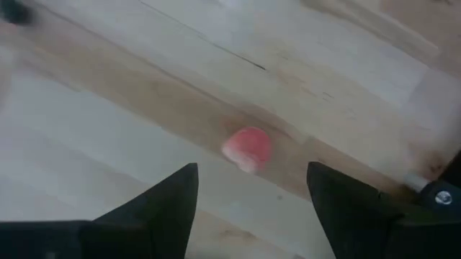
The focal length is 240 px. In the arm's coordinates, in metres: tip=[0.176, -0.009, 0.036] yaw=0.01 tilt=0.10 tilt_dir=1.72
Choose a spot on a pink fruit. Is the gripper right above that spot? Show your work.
Pink fruit: at (248, 148)
Spot straight below the gripper: (249, 142)
Gap right in the image ≈ 0.000 m
Gap up in the image ≈ -0.004 m
Image right, in the arm's axes = (cos(yaw), sin(yaw)) = (cos(0.01), sin(0.01)) = (1.000, 0.010)
Image up, in the arm's axes = (-sin(yaw), cos(yaw)) = (-0.010, 1.000)
Move = gap right × image right + gap up × image up = 0.000 × (1.000, 0.010) + (-0.004) × (-0.010, 1.000) = (0.000, -0.004) m
Goal = tip + move = (0.176, -0.009) + (0.000, -0.004) = (0.176, -0.013) m
Length of the move = √(0.000² + (-0.004)²) = 0.004 m
Lined up (within 0.02 m)? 0.004 < 0.02, so yes
